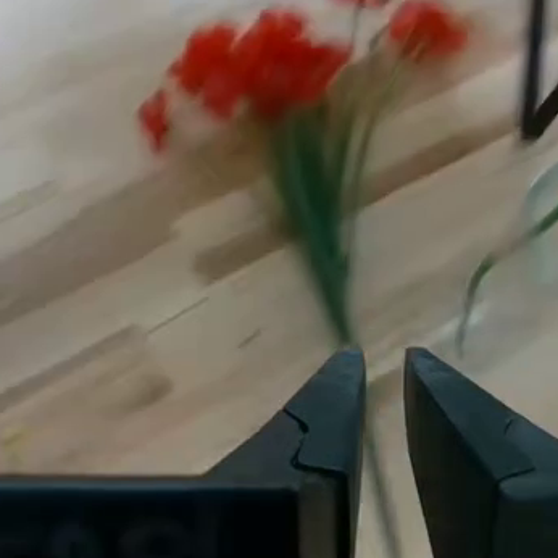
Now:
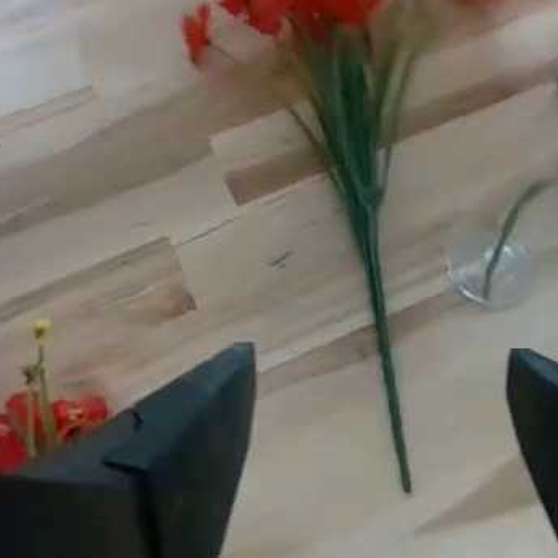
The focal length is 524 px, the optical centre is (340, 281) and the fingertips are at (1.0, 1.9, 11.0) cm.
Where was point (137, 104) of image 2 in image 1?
[101, 194]
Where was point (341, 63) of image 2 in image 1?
[297, 141]
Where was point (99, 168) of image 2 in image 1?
[65, 261]
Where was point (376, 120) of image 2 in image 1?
[336, 192]
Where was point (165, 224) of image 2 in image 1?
[133, 312]
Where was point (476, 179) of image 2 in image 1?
[443, 240]
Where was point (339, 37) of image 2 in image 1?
[293, 116]
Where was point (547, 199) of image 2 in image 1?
[502, 271]
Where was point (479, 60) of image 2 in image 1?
[438, 119]
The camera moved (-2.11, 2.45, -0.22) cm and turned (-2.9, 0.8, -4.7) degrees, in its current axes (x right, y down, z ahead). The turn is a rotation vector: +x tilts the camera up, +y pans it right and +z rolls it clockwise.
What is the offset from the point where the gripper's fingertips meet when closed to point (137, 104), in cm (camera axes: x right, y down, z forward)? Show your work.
Same point in image 1: (101, 194)
Lens distortion: small
Corrected for the turn = (101, 194) rotated by (2.9, -0.8, 4.7) degrees = (99, 146)
Shift in y = 146 - 104 = 42 px
Pixels from centre = 146 - 281 = -135 px
Depth = (focal length × move down - pixels from centre × move ahead) / shift = (524 × 2.45 - (-135) × (-0.22)) / 42 = (1283.8 - 29.7) / 42 = 1254.1 / 42 = 29.9 cm
Right of the camera = (x - centre x) × depth / focal length = (137 - 340) × 29.9 / 524 = -11.6 cm
Down from the camera = (y - centre y) × depth / focal length = (104 - 281) × 29.9 / 524 = -10.1 cm
From the fingertips = (right, down, depth) - fingertips = (-11.6, -10.1, 29.9) - (1.0, 1.9, 11.0) = (-12.6, -12.0, 18.9) cm
Would the fingertips close on that exact spot? no
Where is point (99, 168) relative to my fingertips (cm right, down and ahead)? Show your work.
Same point in image 1: (65, 261)
Lens distortion: small
Corrected for the turn = (65, 261) rotated by (2.9, -0.8, 4.7) degrees = (58, 211)
Shift in y = 211 - 168 = 43 px
Pixels from centre = 211 - 281 = -70 px
Depth = (focal length × move down - pixels from centre × move ahead) / shift = (524 × 2.45 - (-70) × (-0.22)) / 43 = (1283.8 - 15.4) / 43 = 1268.4 / 43 = 29.5 cm
Right of the camera = (x - centre x) × depth / focal length = (99 - 340) × 29.5 / 524 = -13.6 cm
Down from the camera = (y - centre y) × depth / focal length = (168 - 281) × 29.5 / 524 = -6.4 cm
From the fingertips = (right, down, depth) - fingertips = (-13.6, -6.4, 29.5) - (1.0, 1.9, 11.0) = (-14.6, -8.3, 18.5) cm
Would the fingertips close on that exact spot? no
